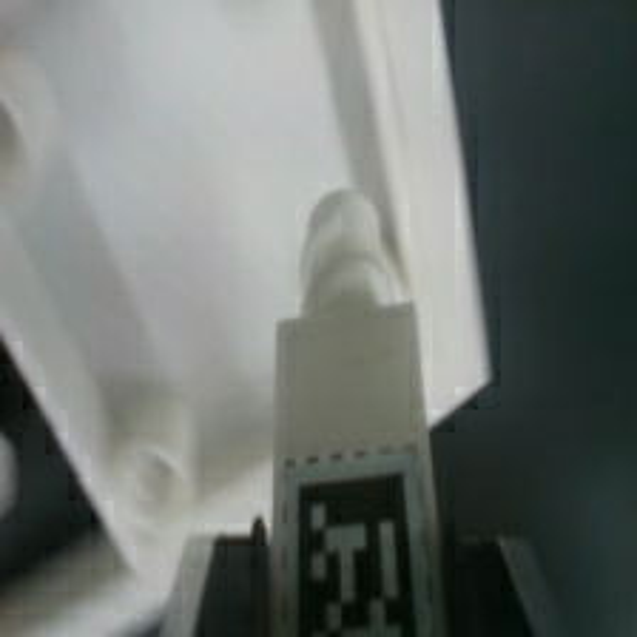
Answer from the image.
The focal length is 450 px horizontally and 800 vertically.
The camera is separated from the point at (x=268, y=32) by 18.6 cm.
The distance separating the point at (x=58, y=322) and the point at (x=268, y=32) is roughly 12.6 cm.
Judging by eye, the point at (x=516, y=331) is 25.9 cm from the camera.
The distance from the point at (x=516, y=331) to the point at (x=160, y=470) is 20.1 cm.
